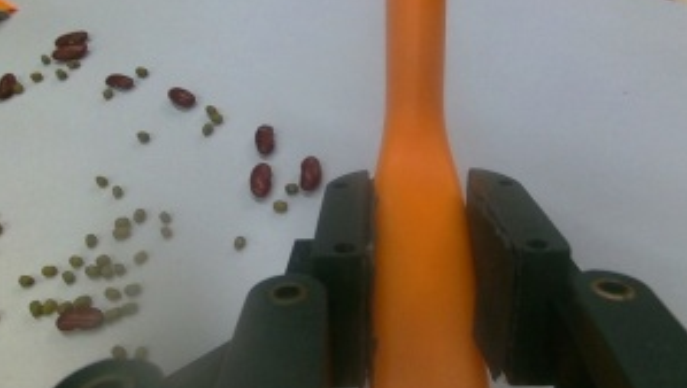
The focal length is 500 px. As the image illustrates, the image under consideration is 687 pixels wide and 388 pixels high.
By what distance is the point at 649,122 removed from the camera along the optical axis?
207mm

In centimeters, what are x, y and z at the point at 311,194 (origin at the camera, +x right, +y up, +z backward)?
(-1.2, 0.0, -20.1)

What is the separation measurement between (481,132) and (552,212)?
0.155 ft

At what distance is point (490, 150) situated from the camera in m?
0.206

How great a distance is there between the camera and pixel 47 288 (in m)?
0.187

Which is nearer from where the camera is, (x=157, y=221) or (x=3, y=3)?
(x=157, y=221)

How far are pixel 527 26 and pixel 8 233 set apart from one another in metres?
0.253

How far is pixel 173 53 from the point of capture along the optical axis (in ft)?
0.853

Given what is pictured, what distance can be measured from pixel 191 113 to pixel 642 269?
0.644 feet

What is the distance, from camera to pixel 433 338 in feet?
0.256

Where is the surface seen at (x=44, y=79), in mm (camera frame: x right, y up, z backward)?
(-149, 58, -257)

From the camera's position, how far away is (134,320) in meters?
0.176

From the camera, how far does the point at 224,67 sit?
0.821 ft

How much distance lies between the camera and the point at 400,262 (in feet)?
0.280

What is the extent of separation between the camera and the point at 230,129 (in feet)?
0.739

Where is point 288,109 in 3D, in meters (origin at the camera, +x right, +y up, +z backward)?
(-0.025, 0.039, -0.230)

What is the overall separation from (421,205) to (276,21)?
0.689 feet

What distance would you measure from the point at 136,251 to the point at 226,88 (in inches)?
3.53

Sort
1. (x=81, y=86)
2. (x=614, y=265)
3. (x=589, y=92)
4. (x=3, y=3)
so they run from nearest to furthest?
(x=614, y=265) < (x=589, y=92) < (x=81, y=86) < (x=3, y=3)

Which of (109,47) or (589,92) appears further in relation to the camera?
(109,47)

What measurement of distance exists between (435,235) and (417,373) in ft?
0.078

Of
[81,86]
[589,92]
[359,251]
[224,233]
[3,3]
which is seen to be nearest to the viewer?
[359,251]

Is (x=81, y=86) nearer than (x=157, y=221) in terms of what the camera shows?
No
